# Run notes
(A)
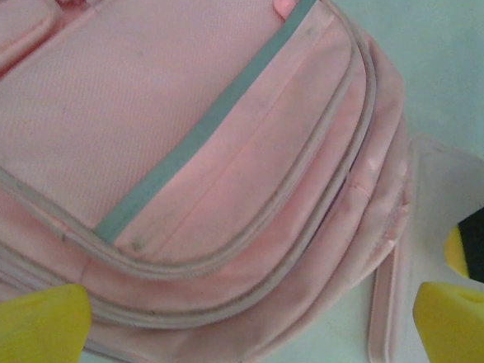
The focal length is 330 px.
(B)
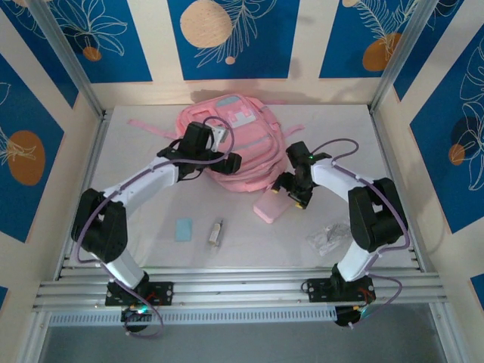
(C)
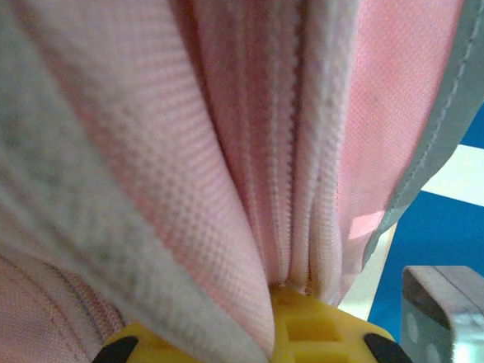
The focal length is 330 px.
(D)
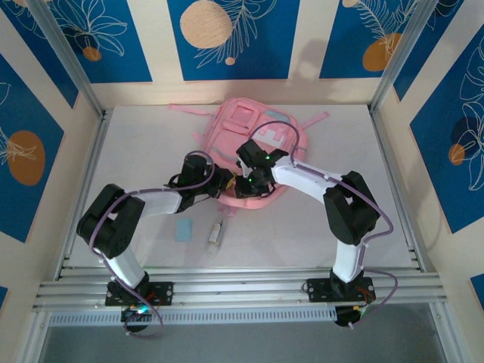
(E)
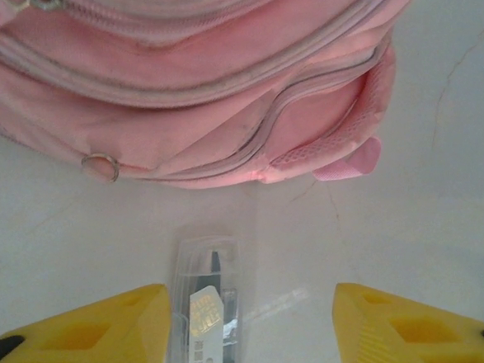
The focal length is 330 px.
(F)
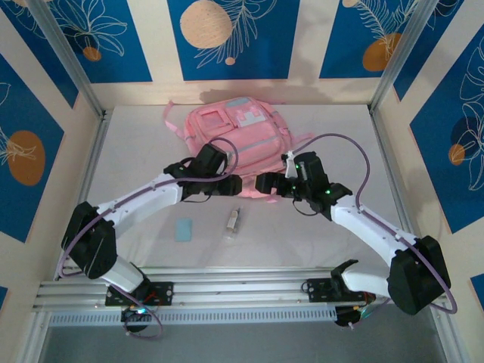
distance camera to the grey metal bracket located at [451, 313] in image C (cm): 9
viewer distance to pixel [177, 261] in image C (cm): 5
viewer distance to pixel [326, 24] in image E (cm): 15
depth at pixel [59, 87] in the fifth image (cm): 12
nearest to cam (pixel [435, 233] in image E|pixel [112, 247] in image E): pixel [112, 247] in image E
